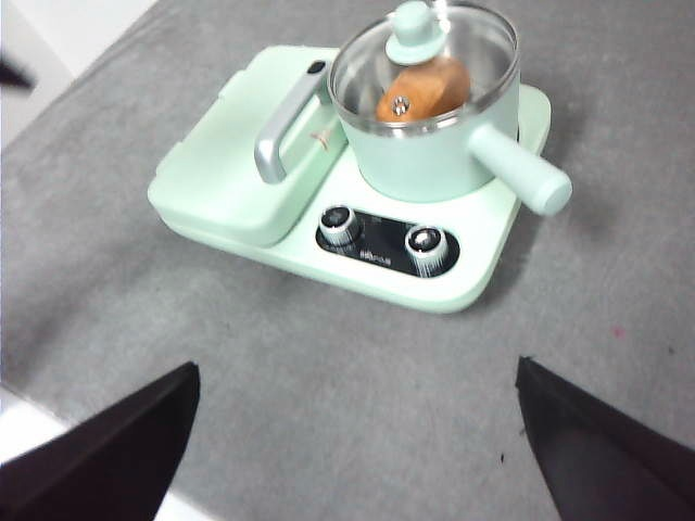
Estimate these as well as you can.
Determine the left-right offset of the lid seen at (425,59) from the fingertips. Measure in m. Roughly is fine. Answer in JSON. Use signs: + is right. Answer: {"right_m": 0.05}
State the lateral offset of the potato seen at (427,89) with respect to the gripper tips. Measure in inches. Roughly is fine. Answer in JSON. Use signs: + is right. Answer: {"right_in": 2}
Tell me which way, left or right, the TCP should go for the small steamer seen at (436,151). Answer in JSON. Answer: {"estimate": "right"}
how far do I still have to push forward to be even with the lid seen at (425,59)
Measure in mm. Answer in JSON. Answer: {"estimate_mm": 306}
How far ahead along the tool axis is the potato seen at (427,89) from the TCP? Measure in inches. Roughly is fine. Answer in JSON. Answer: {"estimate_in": 12}
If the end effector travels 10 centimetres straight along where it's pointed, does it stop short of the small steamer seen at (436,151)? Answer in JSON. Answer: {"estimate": true}
